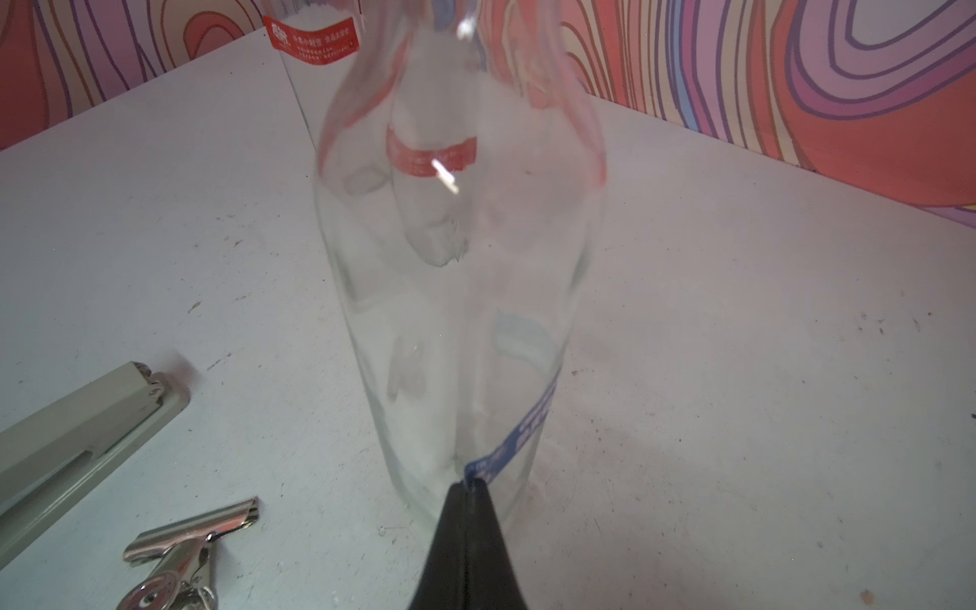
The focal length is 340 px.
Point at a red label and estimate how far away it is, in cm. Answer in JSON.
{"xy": [320, 47], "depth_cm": 25.0}
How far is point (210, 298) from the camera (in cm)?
27.8
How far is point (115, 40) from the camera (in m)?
0.43
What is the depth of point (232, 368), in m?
0.25
